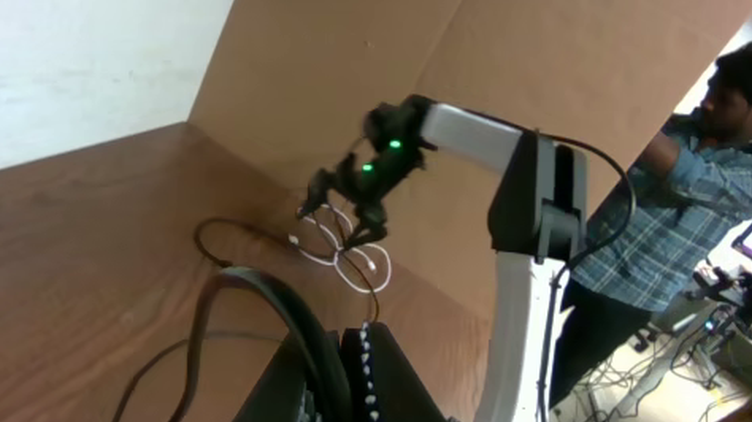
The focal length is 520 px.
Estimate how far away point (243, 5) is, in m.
1.068
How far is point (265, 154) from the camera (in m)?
1.136
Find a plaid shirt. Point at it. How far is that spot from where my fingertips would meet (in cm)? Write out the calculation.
Where the fingertips would meet: pixel (335, 352), depth ~ 9.5 cm
Plaid shirt: pixel (728, 183), depth ~ 128.5 cm
Forward = object depth - fingertip depth = 128.5 - 9.5 = 119.0 cm
Right of the fingertips ~ 98.0 cm
Down from the fingertips ~ 0.0 cm
Straight-line distance = sqrt(forward**2 + right**2 + down**2) = sqrt(119.0**2 + 98.0**2 + 0.0**2) = 154.2 cm
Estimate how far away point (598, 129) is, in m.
0.915
